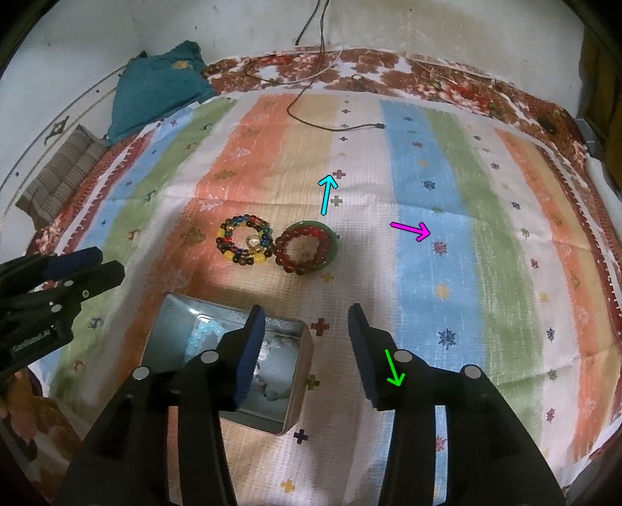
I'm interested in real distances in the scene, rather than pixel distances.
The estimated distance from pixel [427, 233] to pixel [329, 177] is 164 millimetres.
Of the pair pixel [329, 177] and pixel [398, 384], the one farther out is pixel [329, 177].
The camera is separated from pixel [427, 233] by 283 millimetres.
